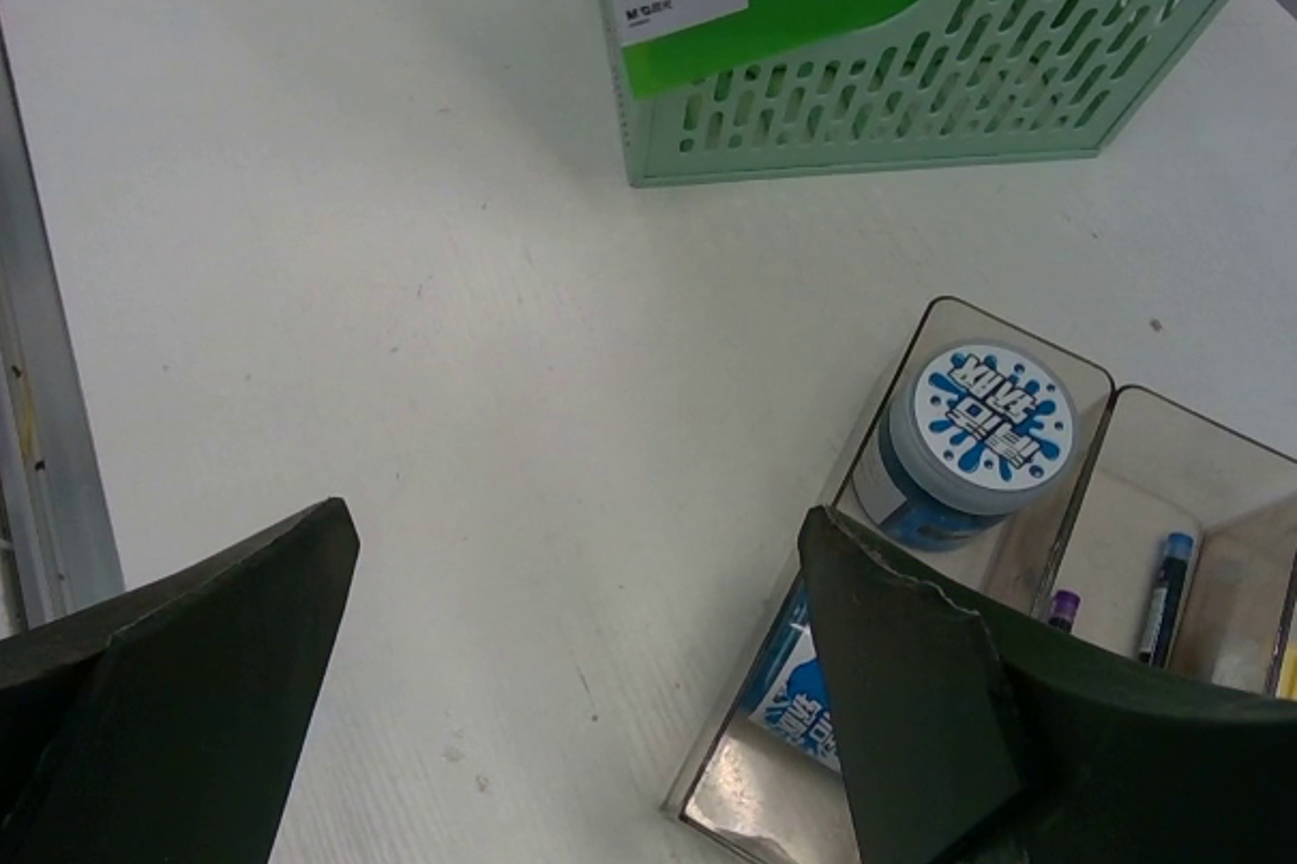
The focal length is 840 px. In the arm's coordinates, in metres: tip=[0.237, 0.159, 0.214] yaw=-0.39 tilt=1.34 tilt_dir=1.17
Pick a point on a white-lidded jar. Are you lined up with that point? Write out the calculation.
White-lidded jar: at (976, 436)
Going straight down, the gripper lands at: (561, 695)
Error right in the picture ≈ 0.145 m
Error up in the picture ≈ 0.081 m
Picture right, in the arm's axes = (cos(yaw), sin(yaw)) = (cos(-0.39), sin(-0.39)) = (0.925, -0.380)
Picture up, in the arm's axes = (-sin(yaw), cos(yaw)) = (0.380, 0.925)
Move = error right × picture right + error up × picture up = 0.145 × (0.925, -0.380) + 0.081 × (0.380, 0.925) = (0.165, 0.020) m
Goal = tip + move = (0.237, 0.159) + (0.165, 0.020) = (0.402, 0.179) m
Length of the move = √(0.165² + 0.020²) = 0.166 m
Lined up (within 0.02 m)? 0.166 ≥ 0.02, so no
